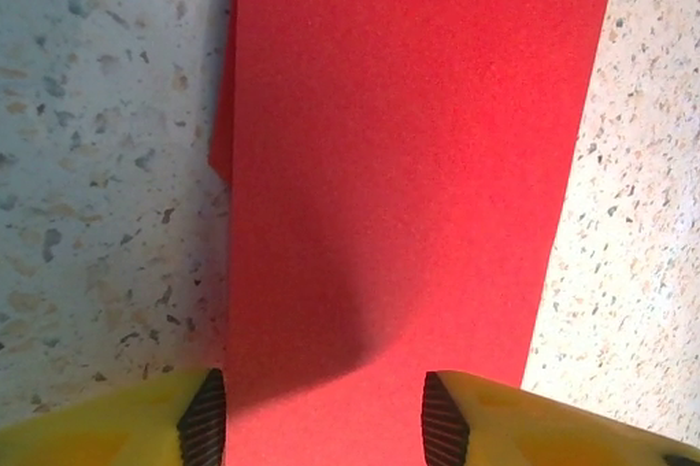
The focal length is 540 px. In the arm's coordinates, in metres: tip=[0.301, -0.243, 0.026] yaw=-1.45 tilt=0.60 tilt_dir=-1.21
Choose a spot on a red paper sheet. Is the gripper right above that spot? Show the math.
Red paper sheet: pixel (421, 8)
Spot straight below the gripper: (283, 353)
Error right in the image: about 0.031 m
Error up in the image: about 0.064 m
Image right, in the arm's axes = (cos(yaw), sin(yaw)) = (cos(-1.45), sin(-1.45)) = (0.121, -0.993)
Image up, in the arm's axes = (-sin(yaw), cos(yaw)) = (0.993, 0.121)
Move = error right * image right + error up * image up = 0.031 * (0.121, -0.993) + 0.064 * (0.993, 0.121) = (0.067, -0.023) m
Goal = tip + move = (0.301, -0.243) + (0.067, -0.023) = (0.368, -0.266) m
Distance to move = sqrt(0.067^2 + (-0.023)^2) = 0.071 m
Lined up (within 0.02 m)? 0.071 >= 0.02, so no
